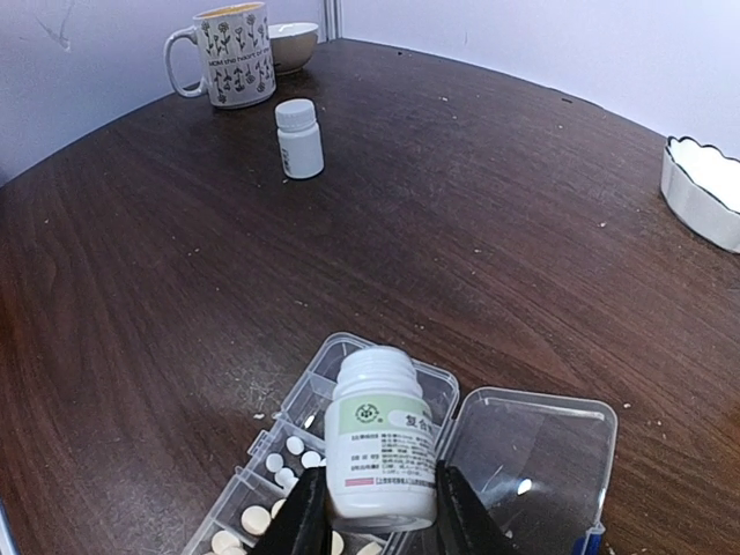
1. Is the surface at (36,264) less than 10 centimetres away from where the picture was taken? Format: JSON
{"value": false}
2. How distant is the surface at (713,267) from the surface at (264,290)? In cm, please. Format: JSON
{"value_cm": 33.5}
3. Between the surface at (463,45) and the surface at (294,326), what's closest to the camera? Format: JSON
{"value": "surface at (294,326)"}
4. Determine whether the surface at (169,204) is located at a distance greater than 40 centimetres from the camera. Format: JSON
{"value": false}
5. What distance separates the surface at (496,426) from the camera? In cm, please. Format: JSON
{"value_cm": 16.3}
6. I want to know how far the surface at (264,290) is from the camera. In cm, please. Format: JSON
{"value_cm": 22.3}
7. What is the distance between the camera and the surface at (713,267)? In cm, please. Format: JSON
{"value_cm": 23.2}
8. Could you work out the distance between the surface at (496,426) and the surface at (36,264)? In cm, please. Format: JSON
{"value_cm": 35.6}
